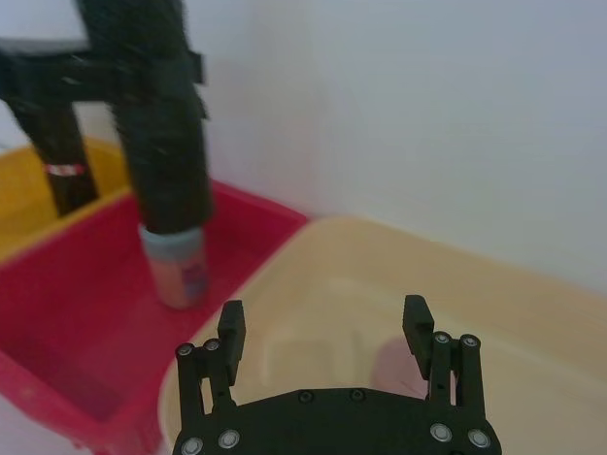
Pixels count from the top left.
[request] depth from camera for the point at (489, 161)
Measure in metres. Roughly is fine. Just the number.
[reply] 0.28
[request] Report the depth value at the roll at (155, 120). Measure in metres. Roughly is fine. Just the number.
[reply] 0.21
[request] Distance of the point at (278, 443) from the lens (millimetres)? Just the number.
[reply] 97
